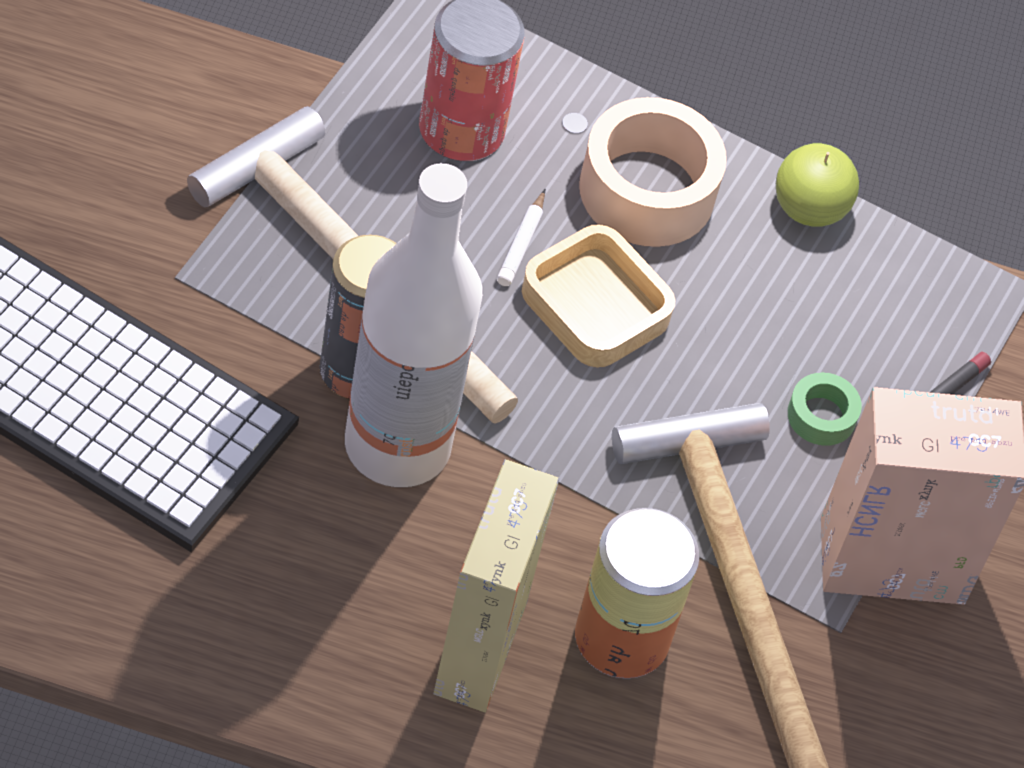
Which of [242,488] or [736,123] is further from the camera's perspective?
[736,123]

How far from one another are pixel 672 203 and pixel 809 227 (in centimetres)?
12.6

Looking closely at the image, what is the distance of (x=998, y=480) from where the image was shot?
6.568 feet

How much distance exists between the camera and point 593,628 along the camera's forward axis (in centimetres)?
203.8

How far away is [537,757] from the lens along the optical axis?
2.031 meters

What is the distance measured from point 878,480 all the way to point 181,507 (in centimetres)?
47.4

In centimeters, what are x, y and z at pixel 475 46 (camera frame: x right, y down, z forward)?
(-2.6, -24.4, 220.5)

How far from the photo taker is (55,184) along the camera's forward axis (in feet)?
7.361

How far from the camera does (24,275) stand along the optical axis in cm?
217.5

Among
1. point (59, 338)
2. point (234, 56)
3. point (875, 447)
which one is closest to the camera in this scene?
point (875, 447)

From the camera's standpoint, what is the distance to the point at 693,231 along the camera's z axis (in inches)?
89.88

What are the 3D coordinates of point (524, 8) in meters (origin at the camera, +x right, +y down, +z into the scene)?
(0.014, -0.433, 3.513)

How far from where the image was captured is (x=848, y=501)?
207.0cm

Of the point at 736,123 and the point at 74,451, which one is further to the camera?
the point at 736,123

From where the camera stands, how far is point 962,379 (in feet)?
7.323

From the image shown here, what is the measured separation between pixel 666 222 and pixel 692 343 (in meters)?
0.094

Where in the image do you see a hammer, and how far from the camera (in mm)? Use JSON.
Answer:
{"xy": [733, 553], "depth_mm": 2108}

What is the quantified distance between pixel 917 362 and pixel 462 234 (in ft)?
1.146
